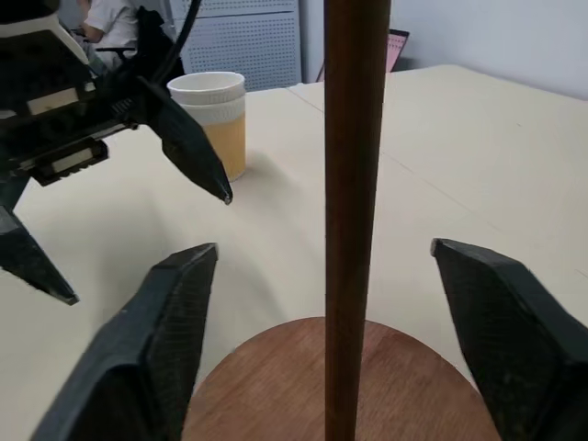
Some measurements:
Operator: Where along the depth axis is the point at (437, 392), counting from the camera? Use a full sentence.
Robot: In this image, the depth of the point at (437, 392) is roughly 167 mm.
Operator: Which is farther out, the point at (299, 199) or the point at (385, 50)? Use a full sentence.
Robot: Seen from the camera, of the point at (299, 199) and the point at (385, 50) the further one is the point at (299, 199).
Operator: What's the difference between how far the point at (230, 424) is and how far the point at (476, 313) is from the camera? Use a full sentence.
Robot: In this image, the point at (230, 424) is behind the point at (476, 313) by roughly 81 mm.
Operator: Distance from the point at (285, 328) to the point at (299, 199)? Use a full sentence.
Robot: The 3D distance between the point at (299, 199) and the point at (285, 328) comes to 165 mm.
